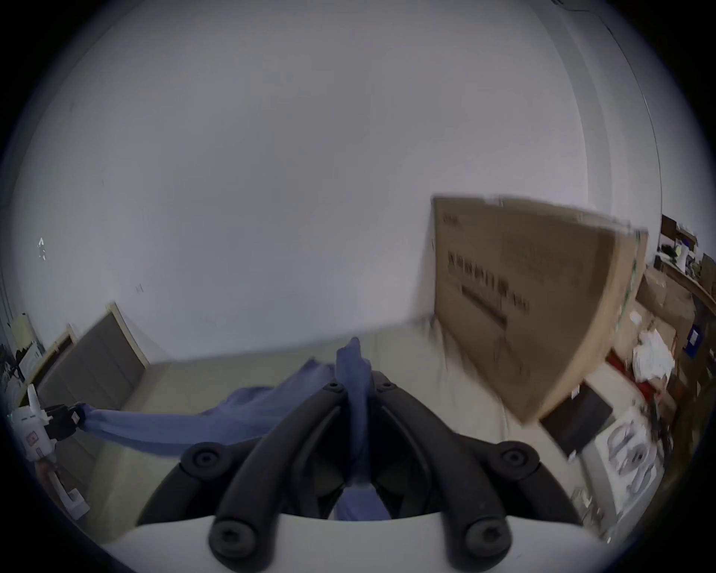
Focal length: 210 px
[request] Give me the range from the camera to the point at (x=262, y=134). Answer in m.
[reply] It's about 0.504 meters away.
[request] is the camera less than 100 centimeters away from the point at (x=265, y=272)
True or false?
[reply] true
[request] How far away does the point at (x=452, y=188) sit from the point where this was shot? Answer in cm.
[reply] 67.5 centimeters, roughly.
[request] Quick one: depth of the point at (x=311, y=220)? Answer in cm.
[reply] It's 64.9 centimeters away.
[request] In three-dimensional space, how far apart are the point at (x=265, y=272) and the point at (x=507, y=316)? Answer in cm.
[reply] My estimate is 74.5 centimeters.
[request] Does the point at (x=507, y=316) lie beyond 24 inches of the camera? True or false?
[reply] false
